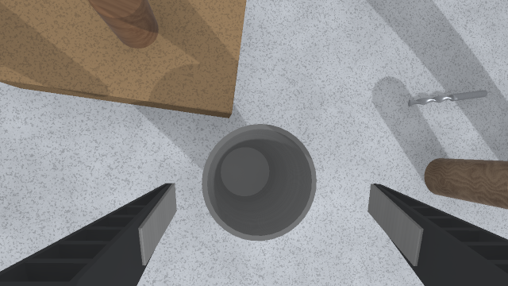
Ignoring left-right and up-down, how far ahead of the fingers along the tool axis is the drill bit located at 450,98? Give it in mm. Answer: 135mm
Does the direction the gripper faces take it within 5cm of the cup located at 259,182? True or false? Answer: True
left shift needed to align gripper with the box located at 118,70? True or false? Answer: True
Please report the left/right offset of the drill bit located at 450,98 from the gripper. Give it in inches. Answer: Right 7.1in
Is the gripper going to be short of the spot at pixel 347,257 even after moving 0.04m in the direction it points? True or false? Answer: True
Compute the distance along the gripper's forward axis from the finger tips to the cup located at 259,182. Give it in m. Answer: 0.089m
